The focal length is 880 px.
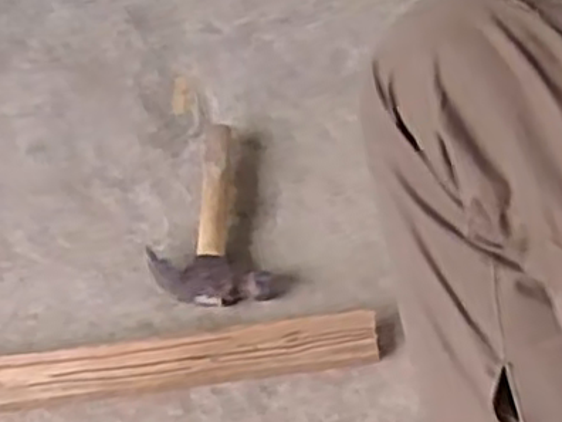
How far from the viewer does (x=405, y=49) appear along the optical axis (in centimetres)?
50.6

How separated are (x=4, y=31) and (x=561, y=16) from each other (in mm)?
768

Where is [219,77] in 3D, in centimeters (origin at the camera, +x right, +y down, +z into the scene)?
(-7.3, -15.2, 103.4)

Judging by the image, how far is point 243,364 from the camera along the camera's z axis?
0.813 metres

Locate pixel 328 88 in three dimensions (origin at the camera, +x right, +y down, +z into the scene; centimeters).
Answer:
(5.2, -13.8, 105.0)

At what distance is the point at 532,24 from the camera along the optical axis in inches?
19.35

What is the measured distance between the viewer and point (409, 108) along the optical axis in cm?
50.3

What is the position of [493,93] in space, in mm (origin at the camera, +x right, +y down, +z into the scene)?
(109, -60, 487)

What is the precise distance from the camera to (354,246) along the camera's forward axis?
0.927 m

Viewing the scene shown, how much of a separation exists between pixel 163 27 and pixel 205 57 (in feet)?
0.287

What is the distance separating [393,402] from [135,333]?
256mm

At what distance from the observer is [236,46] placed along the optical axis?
1085 millimetres

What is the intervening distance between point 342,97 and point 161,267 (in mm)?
312

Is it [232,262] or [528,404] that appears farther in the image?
[232,262]

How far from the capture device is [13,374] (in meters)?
0.777

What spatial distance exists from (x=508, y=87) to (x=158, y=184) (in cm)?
53.9

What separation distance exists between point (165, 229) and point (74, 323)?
0.479 feet

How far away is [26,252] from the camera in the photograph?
0.892m

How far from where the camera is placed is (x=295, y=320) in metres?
0.829
